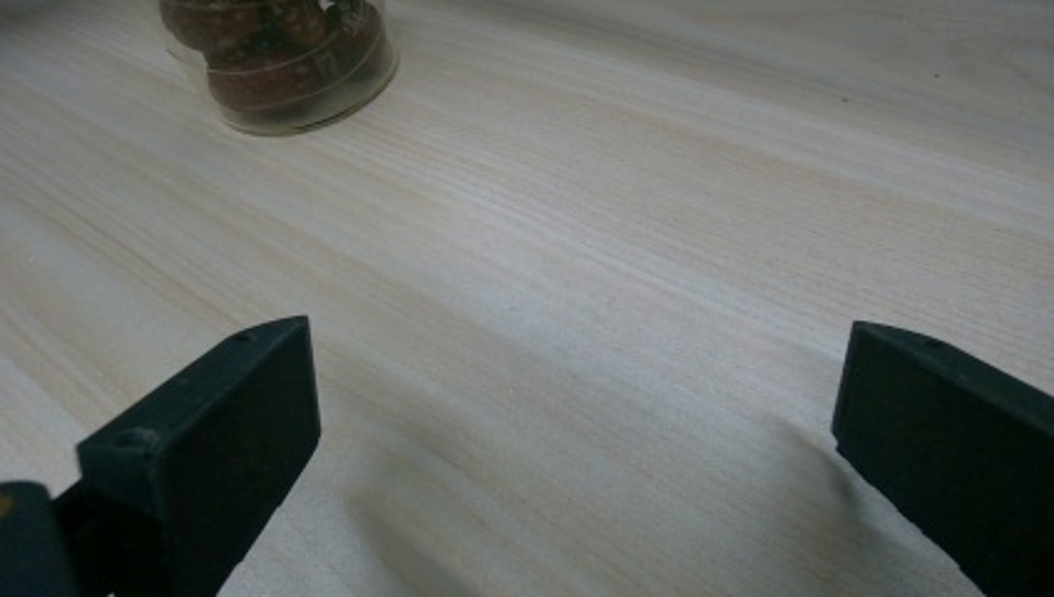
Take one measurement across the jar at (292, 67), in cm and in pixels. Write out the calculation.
True size ≈ 6.0 cm
Edge pixels: (185, 67), (396, 67)
Apparent size = 396 - 185 = 211 px
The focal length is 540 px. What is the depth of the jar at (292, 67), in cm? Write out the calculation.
Depth = focal length * true size / apparent size = 540 * 6.0 / 211 = 15.4 cm
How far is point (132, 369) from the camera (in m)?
0.125
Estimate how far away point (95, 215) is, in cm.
15.6
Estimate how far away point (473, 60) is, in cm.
17.9
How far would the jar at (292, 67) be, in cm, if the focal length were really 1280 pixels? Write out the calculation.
Depth = focal length * true size / apparent size = 1280 * 6.0 / 211 = 36.4 cm
